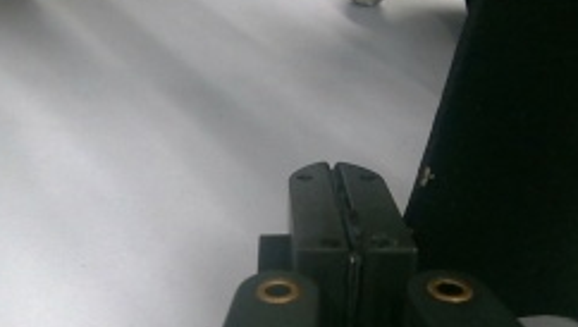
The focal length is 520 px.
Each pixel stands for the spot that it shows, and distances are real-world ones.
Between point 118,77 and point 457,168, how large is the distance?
105 millimetres

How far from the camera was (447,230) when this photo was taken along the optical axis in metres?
0.086

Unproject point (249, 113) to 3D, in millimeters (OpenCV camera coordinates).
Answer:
(-11, -14, 144)

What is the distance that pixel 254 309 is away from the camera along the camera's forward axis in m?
0.065

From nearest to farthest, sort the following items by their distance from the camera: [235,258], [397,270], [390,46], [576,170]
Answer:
[397,270] < [576,170] < [235,258] < [390,46]

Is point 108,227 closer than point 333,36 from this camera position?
Yes

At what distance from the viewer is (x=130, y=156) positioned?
13.6 cm

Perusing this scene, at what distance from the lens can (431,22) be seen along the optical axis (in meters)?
0.166

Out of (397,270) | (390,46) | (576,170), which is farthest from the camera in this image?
(390,46)

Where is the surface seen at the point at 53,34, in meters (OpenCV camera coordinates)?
(-0.074, -0.041, 0.164)

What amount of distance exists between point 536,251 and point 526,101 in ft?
0.089

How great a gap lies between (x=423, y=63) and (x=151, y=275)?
0.098 meters

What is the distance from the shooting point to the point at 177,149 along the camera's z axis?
13.7cm

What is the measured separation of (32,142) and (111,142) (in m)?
0.022

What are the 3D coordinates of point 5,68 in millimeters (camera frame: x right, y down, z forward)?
(-85, -29, 156)

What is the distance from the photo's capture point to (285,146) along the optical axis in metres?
0.137

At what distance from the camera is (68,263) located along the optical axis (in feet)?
0.387

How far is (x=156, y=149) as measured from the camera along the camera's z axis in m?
0.137

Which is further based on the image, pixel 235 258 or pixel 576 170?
pixel 235 258

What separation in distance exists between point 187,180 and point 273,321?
0.073m

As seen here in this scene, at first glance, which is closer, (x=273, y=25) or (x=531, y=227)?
(x=531, y=227)

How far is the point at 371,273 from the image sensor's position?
0.074 metres
